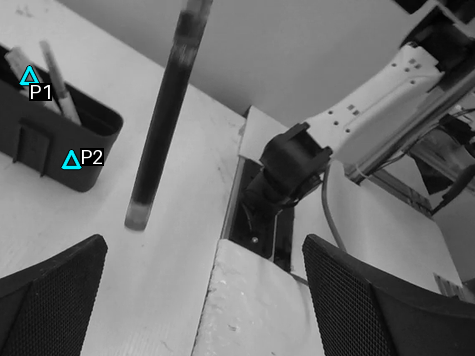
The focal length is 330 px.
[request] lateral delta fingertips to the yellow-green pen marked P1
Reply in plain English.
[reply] The left-right offset of the yellow-green pen marked P1 with respect to the end effector is 17.7 cm left.
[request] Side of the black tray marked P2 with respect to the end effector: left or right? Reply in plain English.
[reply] To grasp the black tray marked P2, the jaws have to slide left.
